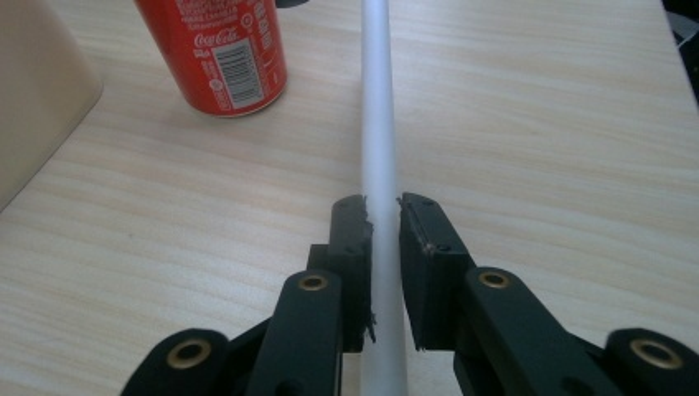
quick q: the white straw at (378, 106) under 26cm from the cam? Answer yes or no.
yes
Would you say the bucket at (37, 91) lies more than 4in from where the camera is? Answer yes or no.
yes
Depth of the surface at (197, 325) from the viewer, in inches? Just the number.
5.2
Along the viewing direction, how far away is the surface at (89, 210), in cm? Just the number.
15.7
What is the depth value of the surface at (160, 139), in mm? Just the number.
178
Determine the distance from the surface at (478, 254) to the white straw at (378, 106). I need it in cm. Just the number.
7.2
